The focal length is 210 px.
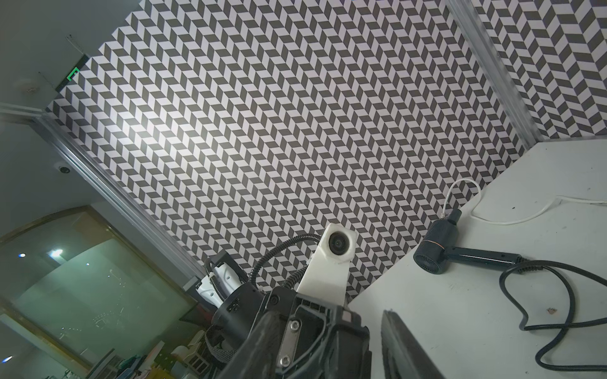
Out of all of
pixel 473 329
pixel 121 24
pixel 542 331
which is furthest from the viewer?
pixel 121 24

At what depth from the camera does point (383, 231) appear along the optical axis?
66.5cm

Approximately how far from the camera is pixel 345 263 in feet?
0.651

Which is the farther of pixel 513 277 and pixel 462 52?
pixel 462 52

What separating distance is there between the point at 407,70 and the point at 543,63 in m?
0.289

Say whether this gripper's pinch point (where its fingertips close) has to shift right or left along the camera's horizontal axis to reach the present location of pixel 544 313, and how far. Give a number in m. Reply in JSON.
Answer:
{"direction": "right", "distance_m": 0.320}

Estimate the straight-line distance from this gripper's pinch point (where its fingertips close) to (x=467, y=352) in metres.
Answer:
0.372

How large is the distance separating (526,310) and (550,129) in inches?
19.96

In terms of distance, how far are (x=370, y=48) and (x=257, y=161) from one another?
413 millimetres

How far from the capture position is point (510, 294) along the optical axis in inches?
12.53

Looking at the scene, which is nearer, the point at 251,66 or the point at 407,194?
the point at 251,66

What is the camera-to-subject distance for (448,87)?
1.937 ft

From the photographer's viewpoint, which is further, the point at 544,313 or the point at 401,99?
the point at 401,99

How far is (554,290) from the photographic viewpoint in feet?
1.009

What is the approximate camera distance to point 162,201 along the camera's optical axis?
2.002 feet

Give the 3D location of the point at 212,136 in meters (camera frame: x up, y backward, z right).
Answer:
(0.151, -0.579, -0.276)

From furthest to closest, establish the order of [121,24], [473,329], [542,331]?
[121,24]
[473,329]
[542,331]

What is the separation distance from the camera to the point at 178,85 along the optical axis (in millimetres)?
547

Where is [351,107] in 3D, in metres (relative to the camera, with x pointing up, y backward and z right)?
(0.228, -0.585, 0.106)

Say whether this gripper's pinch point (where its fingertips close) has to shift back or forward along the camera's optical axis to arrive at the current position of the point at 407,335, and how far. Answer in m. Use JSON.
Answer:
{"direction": "back", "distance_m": 0.023}

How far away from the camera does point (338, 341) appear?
10.4 cm

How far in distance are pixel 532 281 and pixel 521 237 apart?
9.4cm

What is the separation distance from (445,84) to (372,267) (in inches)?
21.28

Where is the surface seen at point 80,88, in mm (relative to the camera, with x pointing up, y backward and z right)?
(254, -538, -594)

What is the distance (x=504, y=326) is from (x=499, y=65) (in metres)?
0.601

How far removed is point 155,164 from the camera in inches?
23.12

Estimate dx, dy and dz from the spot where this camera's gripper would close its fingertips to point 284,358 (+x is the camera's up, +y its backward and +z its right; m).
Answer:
(-0.040, -0.032, -0.023)
